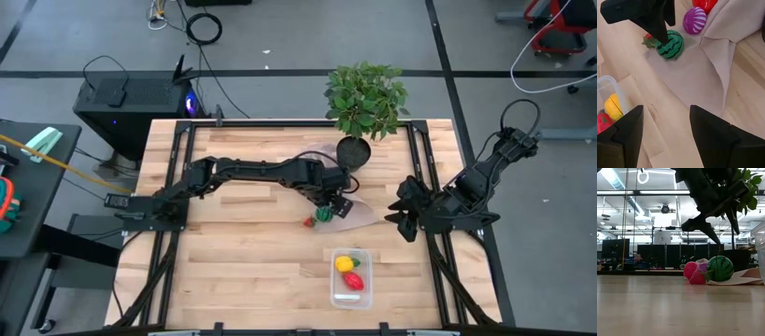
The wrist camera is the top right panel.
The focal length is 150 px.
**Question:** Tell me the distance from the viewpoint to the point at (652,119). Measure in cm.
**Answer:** 32.4 centimetres

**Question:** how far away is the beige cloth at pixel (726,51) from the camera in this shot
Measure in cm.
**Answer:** 33.1 centimetres

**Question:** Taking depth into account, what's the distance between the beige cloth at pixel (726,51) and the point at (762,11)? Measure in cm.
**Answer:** 9.7 centimetres

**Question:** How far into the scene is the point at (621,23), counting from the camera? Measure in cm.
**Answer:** 41.0 centimetres

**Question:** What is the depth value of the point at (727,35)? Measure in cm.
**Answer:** 34.5 centimetres

